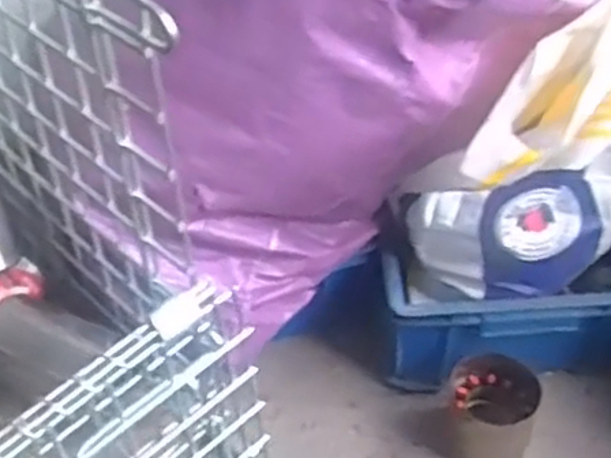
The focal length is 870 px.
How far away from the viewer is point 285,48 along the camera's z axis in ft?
2.350

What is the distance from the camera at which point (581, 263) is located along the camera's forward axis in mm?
939

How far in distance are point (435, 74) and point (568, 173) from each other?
222mm

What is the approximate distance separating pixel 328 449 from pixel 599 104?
46.0 cm

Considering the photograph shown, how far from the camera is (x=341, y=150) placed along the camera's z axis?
791mm

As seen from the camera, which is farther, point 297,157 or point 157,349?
point 297,157

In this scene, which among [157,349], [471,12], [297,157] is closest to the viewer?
[157,349]

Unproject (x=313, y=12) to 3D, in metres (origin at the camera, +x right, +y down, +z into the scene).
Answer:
(0.006, -0.173, 0.705)

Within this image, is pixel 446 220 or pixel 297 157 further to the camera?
pixel 446 220

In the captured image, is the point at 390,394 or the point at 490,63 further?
the point at 390,394

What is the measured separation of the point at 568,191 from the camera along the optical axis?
902mm

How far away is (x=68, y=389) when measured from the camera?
1.926 feet

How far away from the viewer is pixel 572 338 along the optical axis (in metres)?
0.980

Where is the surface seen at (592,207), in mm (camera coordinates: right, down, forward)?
(283, -21, 892)

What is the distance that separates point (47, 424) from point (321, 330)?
53.8 cm

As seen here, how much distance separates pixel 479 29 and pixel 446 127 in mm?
105

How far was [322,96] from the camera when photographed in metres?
0.741

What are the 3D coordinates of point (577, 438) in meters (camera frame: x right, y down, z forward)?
(0.293, 0.226, 0.970)

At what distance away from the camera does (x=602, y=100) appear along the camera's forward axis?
0.809 metres

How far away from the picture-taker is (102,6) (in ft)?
1.714

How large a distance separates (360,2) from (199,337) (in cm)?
29.9

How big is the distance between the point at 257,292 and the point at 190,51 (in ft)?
0.870

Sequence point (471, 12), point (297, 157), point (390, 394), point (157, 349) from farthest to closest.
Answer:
point (390, 394), point (297, 157), point (471, 12), point (157, 349)
